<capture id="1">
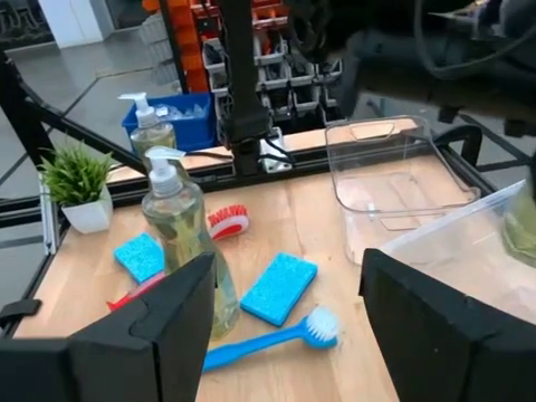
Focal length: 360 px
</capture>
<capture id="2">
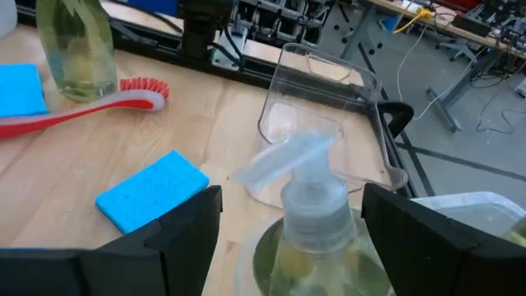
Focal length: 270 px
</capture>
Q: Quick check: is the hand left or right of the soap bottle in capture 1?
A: right
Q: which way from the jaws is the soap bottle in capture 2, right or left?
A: left
